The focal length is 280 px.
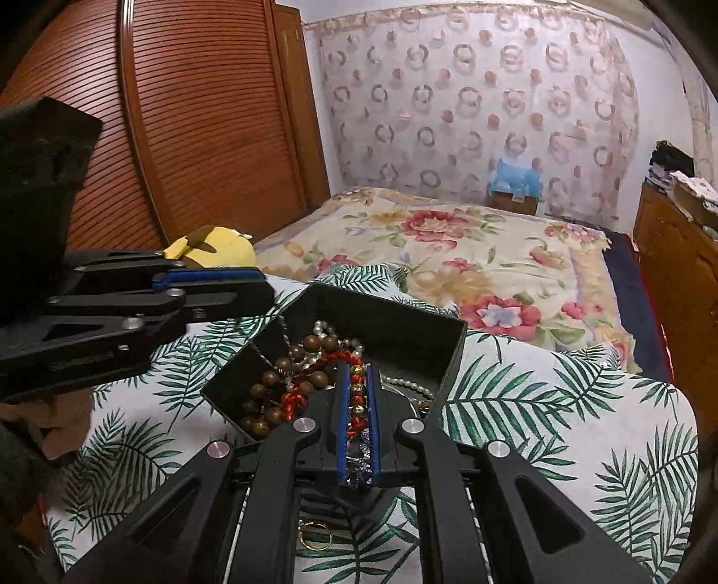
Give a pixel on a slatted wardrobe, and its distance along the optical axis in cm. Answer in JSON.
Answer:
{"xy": [188, 134], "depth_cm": 69.1}

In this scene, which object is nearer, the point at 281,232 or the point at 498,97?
the point at 281,232

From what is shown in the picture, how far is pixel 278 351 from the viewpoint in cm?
20.5

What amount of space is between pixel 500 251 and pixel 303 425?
3.131ft

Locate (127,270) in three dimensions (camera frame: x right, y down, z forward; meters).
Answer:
(-0.122, -0.018, 0.108)

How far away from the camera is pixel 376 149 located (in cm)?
187.1

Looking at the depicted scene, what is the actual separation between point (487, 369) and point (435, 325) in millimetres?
66

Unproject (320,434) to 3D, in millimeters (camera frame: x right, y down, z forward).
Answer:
(-12, 40, 78)

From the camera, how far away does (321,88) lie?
5.548 ft

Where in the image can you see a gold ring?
[315,534]

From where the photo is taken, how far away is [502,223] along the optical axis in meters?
0.991

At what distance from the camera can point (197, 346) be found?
0.270m

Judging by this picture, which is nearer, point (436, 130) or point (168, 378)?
point (168, 378)

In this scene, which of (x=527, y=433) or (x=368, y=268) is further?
(x=368, y=268)

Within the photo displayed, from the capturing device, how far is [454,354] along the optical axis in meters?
0.147

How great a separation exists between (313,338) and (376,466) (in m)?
0.148

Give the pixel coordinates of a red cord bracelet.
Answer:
(356, 395)

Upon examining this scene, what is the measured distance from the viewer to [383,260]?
0.879 metres

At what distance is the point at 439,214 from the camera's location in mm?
1113

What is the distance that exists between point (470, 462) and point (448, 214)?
3.868 feet
